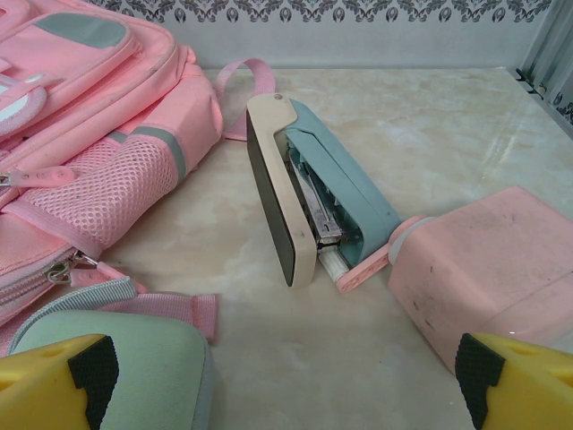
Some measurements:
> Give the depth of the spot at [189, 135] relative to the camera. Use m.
about 0.238 m
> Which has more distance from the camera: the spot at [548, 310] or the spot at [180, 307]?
the spot at [180, 307]
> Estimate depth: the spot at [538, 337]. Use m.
about 0.131 m
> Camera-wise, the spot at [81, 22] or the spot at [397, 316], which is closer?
the spot at [397, 316]
